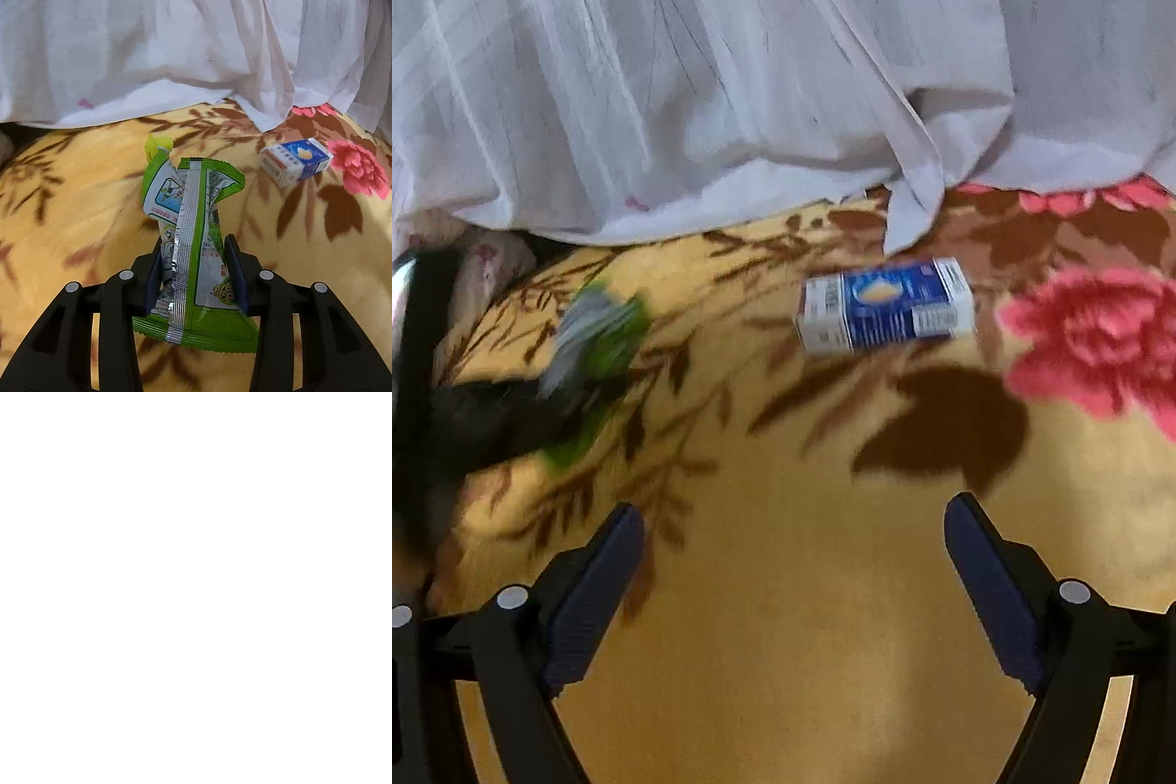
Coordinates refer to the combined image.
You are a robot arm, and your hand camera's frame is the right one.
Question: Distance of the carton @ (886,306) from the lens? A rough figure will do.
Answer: 27 centimeters.

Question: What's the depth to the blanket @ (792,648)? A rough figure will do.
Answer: 17 centimeters.

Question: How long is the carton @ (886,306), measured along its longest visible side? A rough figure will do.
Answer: 11 centimeters.

